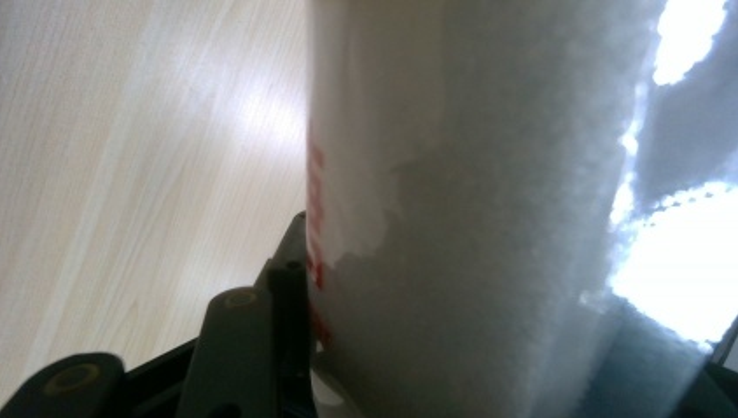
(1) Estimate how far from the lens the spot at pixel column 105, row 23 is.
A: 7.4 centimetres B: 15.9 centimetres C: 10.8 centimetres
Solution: B
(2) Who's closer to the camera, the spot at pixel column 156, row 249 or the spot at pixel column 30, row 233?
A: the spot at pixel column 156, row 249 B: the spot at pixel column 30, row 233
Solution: B
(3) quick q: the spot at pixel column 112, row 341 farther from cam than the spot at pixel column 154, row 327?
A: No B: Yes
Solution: A
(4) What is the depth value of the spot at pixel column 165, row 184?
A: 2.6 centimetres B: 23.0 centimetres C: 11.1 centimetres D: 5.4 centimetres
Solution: B
